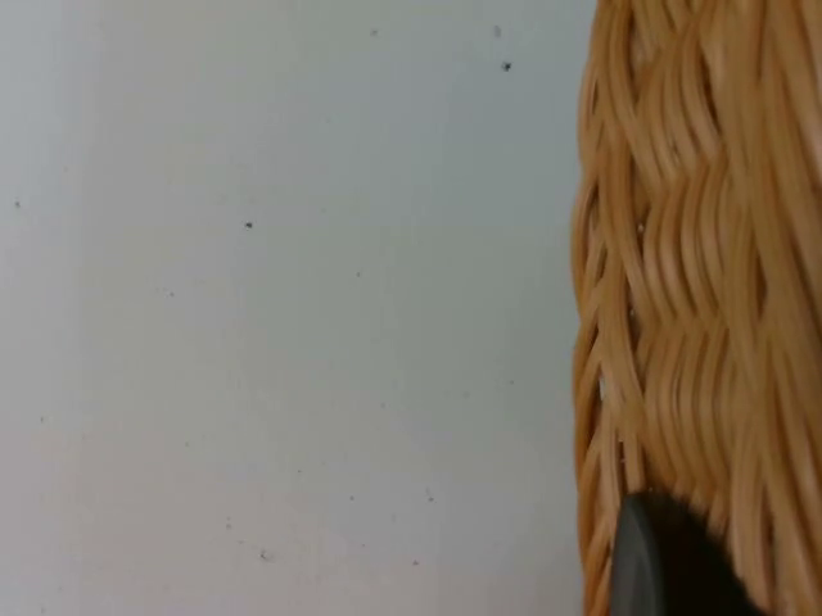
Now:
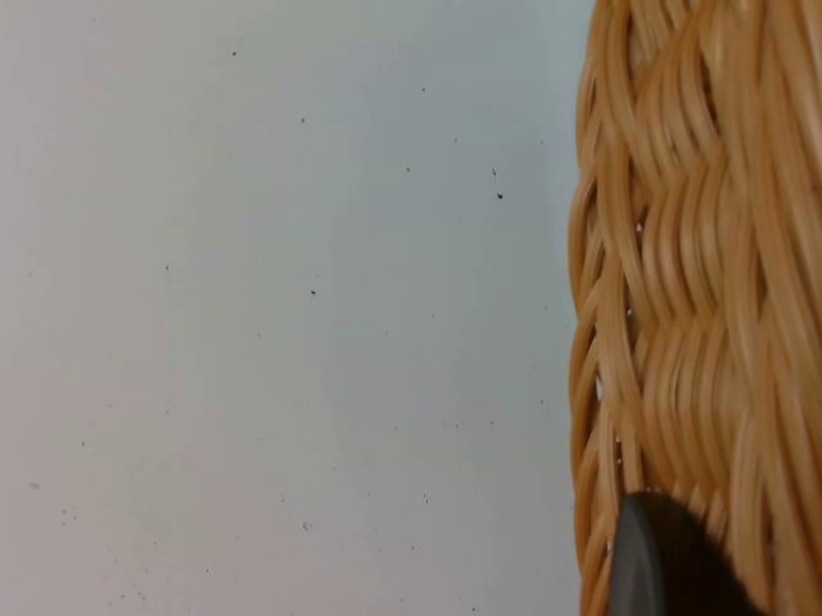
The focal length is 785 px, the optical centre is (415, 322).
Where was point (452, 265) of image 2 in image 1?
[441, 177]
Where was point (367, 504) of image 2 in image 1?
[354, 517]
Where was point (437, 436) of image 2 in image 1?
[440, 413]
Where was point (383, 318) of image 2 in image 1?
[352, 259]
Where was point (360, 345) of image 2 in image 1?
[323, 300]
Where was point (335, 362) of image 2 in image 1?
[290, 327]
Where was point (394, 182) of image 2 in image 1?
[351, 67]
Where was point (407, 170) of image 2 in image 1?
[368, 48]
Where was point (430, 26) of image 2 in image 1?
out of view
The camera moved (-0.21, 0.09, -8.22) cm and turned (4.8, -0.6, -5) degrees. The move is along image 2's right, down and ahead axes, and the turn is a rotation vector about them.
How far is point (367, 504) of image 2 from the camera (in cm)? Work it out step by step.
Same point in image 1: (354, 517)
Lens distortion: small
Corrected for the turn = (354, 517) rotated by (-4.8, 0.6, 5) degrees = (341, 582)
Shift in y = 582 − 504 = 78 px
Pixels from centre = 582 − 322 = 260 px
Depth = (focal length × move down − pixels from centre × move ahead) ÷ shift = (785 × 0.09 − 260 × (-8.22)) ÷ 78 = (70.65 − (-2137.2)) ÷ 78 = 2207.85 ÷ 78 = 28.3 cm
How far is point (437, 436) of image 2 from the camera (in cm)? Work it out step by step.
Same point in image 1: (440, 413)
Lens distortion: small
Corrected for the turn = (440, 413) rotated by (-4.8, 0.6, 5) degrees = (438, 483)
Shift in y = 483 − 436 = 47 px
Pixels from centre = 483 − 322 = 161 px
Depth = (focal length × move down − pixels from centre × move ahead) ÷ shift = (785 × 0.09 − 161 × (-8.22)) ÷ 47 = (70.65 − (-1323.42)) ÷ 47 = 1394.07 ÷ 47 = 29.7 cm
